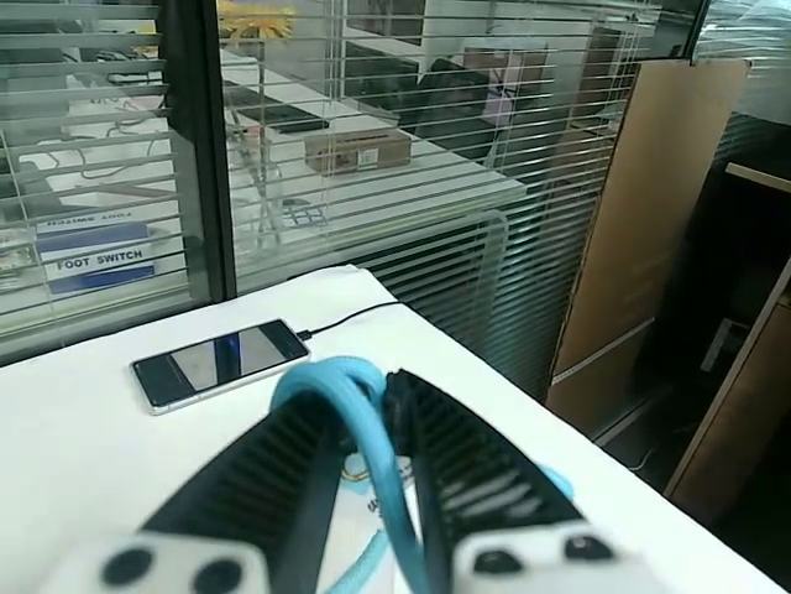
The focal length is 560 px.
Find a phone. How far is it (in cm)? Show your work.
Pixel: (177, 378)
Edge pixels: (143, 389), (297, 338)
Apparent span = sqrt((297 - 143)**2 + (389 - 338)**2) = 162 px
Physical span ~ 15.6 cm
Distance = focal length * physical span / apparent span = 560 * 15.6 / 162 = 53.9 cm
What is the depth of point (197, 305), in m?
0.66
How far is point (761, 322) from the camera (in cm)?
102.3
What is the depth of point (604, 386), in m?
1.48
